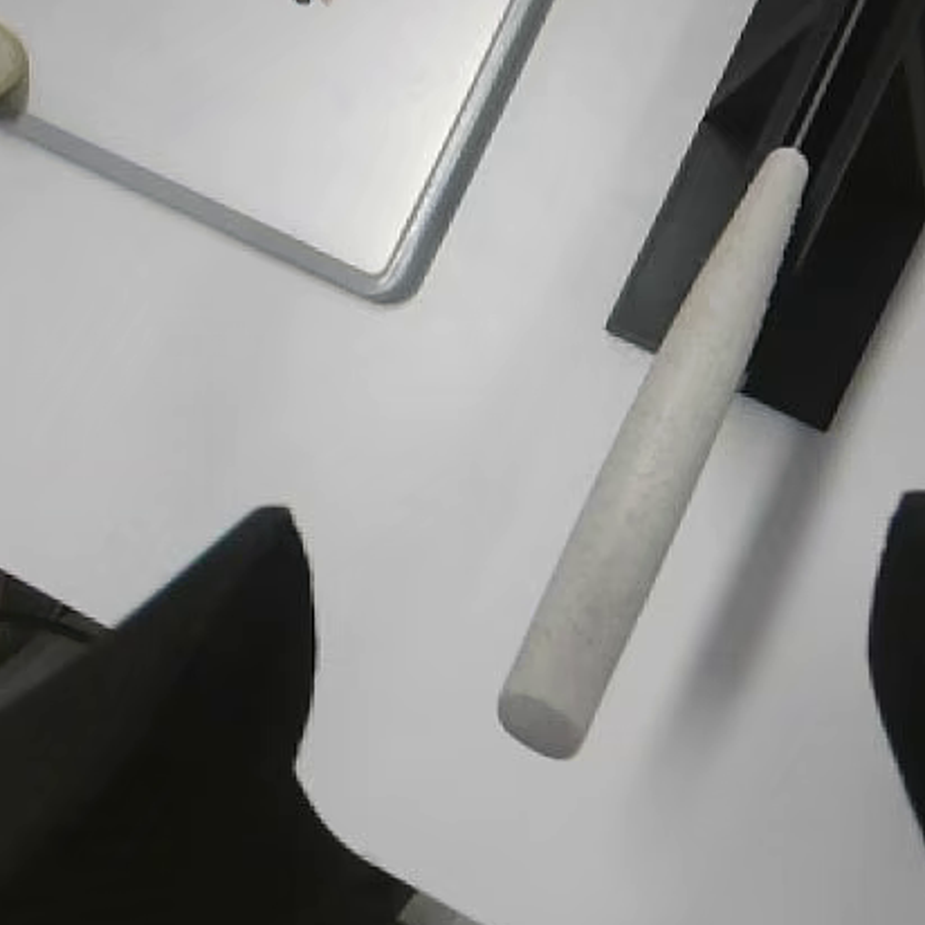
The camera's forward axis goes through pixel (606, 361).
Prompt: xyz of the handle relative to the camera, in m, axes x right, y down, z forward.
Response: (0.005, 0.029, 0.211)

